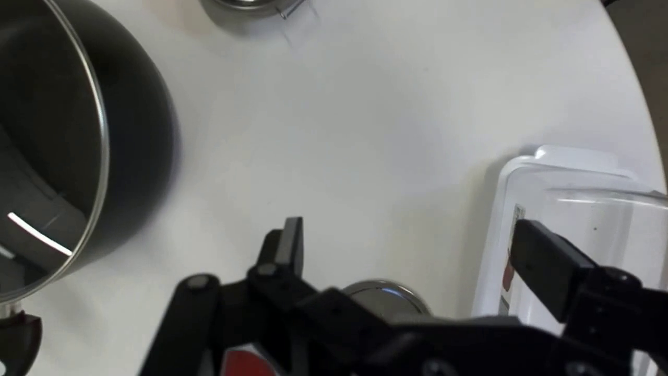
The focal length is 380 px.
How much distance separates the camera from the spot at pixel (466,198)?

13.2 inches

Check which of the spot at pixel (313,300) and the spot at pixel (159,270) is farther from the camera.

the spot at pixel (159,270)

please estimate depth for the spot at pixel (217,251)

14.2 inches

What is the distance between the camera and the spot at pixel (88,337)?

15.7 inches

Camera-to-spot at pixel (421,205) range?

13.3 inches

What distance separates the spot at pixel (313,300) from the spot at pixel (595,65)?

12.9 inches

How far away does the spot at pixel (595,65) sit from the point where this was shot?

12.1 inches

